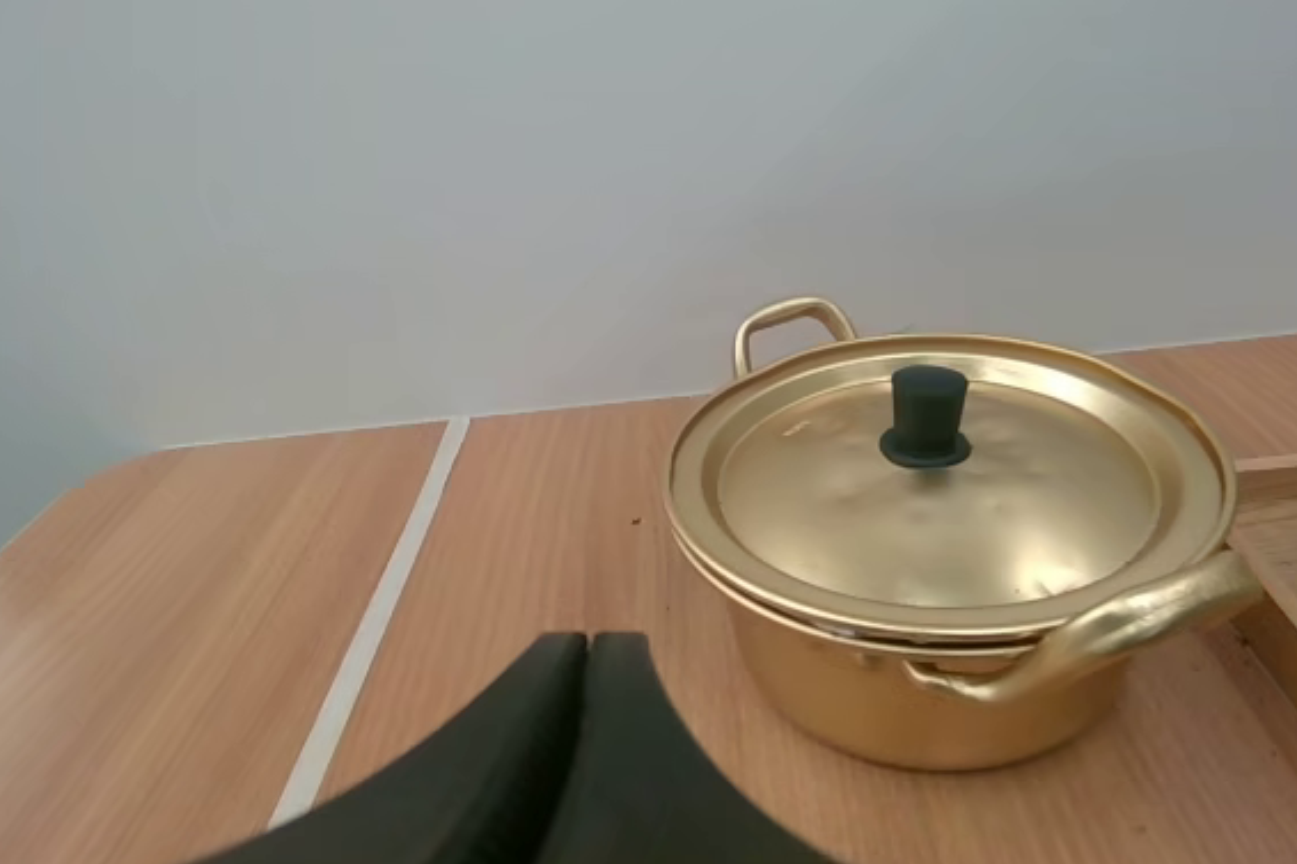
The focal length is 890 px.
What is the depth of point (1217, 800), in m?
0.25
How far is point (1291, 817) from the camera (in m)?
0.24
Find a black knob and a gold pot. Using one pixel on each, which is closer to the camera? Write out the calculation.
Black knob: at (924, 413), depth: about 26.6 cm
Gold pot: at (947, 567), depth: about 23.8 cm
Comparison: 23.8 < 26.6
Closer to the camera: gold pot
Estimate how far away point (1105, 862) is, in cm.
23.6
